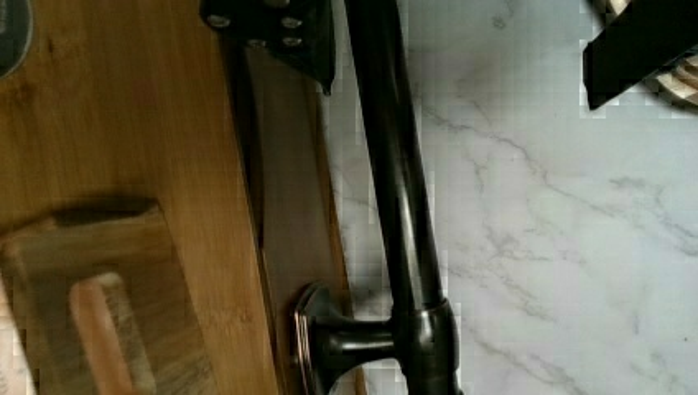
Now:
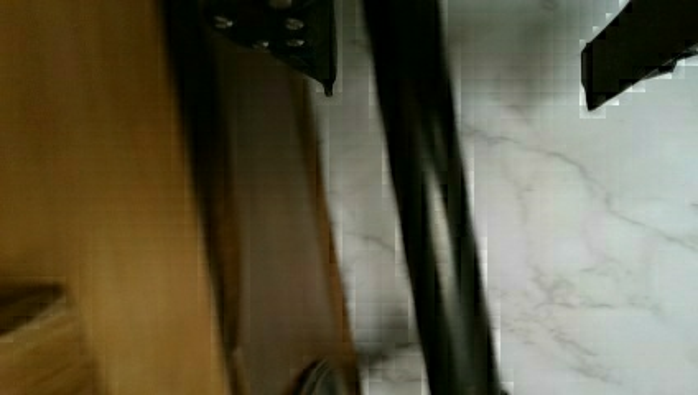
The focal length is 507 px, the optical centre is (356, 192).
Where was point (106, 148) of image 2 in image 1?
[186, 115]
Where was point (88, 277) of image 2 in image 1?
[172, 194]
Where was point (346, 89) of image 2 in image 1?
[345, 90]
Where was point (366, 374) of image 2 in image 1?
[357, 311]
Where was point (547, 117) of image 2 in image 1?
[499, 111]
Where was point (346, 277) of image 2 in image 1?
[344, 233]
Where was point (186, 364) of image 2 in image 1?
[231, 248]
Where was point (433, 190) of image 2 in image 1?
[396, 153]
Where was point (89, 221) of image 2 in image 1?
[174, 159]
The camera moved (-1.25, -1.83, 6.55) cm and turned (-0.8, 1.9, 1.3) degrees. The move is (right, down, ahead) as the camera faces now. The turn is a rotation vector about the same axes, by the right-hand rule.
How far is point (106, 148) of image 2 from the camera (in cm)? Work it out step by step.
Same point in image 1: (186, 115)
Lens distortion: small
Without the rotation = (186, 115) rotated by (0.8, -1.9, -1.3) degrees = (165, 111)
Disparity in x = 165 - 106 = 59 px
Pixels from centre = 165 - 356 = -191 px
Depth = (focal length · move right - pixels from centre · move ahead) / disparity = (507 · (-1.25) - (-191) · 6.55) / 59 = (-633.75 - (-1251.05)) / 59 = 617.3 / 59 = 10.5 cm
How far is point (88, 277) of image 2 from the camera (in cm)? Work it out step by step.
Same point in image 1: (172, 194)
Lens distortion: small
Without the rotation = (172, 194) rotated by (0.8, -1.9, -1.3) degrees = (153, 191)
Disparity in y = 191 - 277 = -86 px
Pixels from centre = 191 - 192 = -1 px
Depth = (focal length · move down - pixels from centre · move ahead) / disparity = (507 · (-1.83) - (-1) · 6.55) / (-86) = (-927.81 - (-6.55)) / (-86) = -921.26 / (-86) = 10.7 cm
